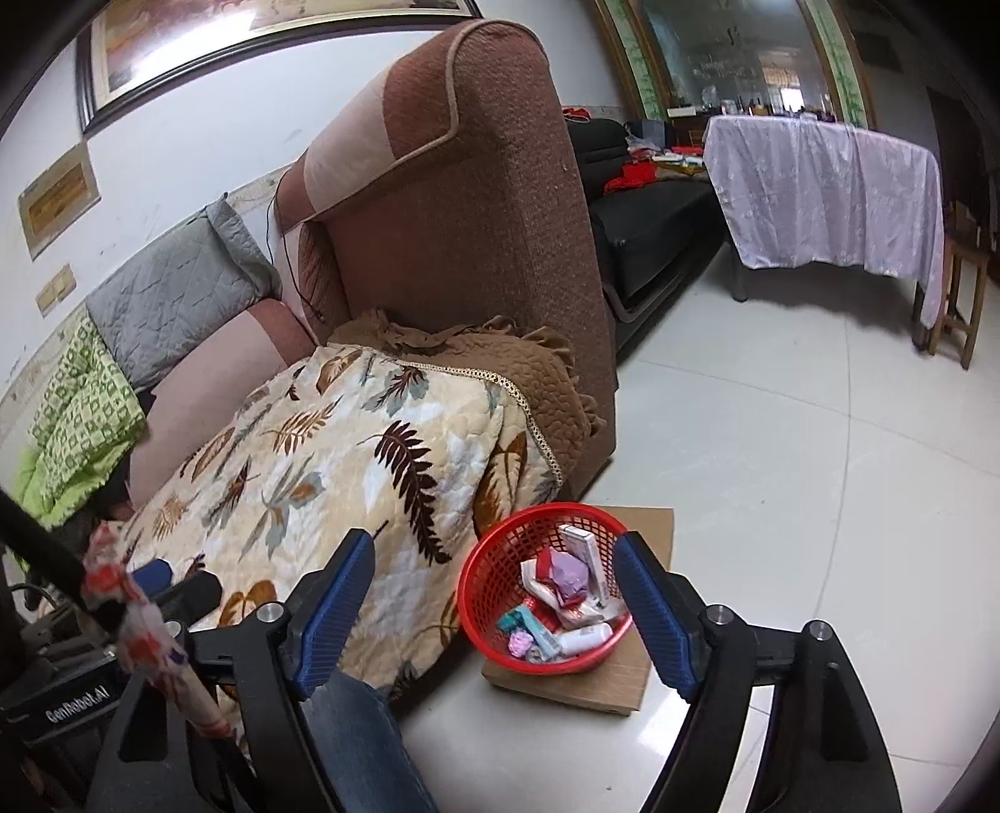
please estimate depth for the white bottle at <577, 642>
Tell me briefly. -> The camera sees the white bottle at <577, 642> at a depth of 39.0 centimetres.
